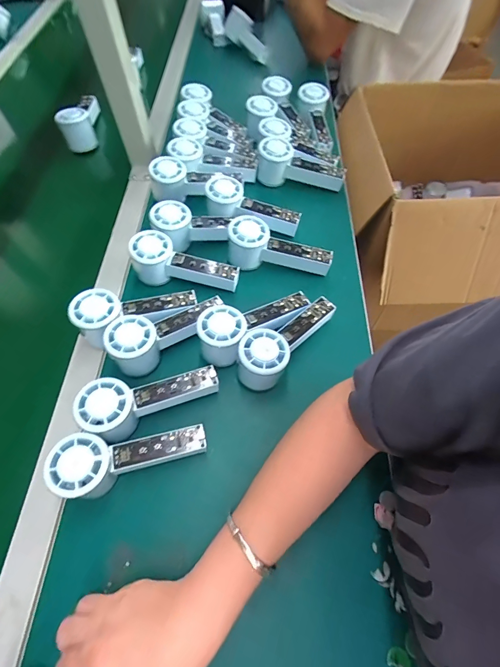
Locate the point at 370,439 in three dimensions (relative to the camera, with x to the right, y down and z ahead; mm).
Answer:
(107, 94, 296)

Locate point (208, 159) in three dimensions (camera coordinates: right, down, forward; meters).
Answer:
(-0.071, -0.300, 0.574)

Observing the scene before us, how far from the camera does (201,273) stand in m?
0.462

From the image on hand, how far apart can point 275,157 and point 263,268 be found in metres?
0.199

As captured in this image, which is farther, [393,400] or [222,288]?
[222,288]

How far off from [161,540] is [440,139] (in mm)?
1202

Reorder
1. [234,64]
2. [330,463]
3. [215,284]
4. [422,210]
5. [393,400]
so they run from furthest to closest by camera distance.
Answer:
[234,64] → [422,210] → [215,284] → [330,463] → [393,400]

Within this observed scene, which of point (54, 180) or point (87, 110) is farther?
point (54, 180)

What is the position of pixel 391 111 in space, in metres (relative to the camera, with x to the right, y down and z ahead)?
(0.356, -0.559, 0.838)

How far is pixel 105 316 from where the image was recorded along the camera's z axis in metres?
0.401

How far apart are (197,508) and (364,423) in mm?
202

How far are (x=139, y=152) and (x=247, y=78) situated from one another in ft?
1.417

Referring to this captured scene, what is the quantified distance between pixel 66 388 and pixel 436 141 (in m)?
1.171

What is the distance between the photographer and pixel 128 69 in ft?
1.585

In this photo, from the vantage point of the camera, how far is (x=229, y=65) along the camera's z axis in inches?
33.26

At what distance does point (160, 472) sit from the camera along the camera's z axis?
1.202 feet

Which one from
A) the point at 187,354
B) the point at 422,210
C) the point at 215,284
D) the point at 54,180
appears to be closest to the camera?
the point at 187,354

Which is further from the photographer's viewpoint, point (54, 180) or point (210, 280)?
point (54, 180)

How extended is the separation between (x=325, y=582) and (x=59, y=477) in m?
0.277

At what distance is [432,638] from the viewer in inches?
8.23

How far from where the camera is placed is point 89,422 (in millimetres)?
337

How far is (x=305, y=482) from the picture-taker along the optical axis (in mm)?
294

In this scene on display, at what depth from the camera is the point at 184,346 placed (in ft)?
1.417
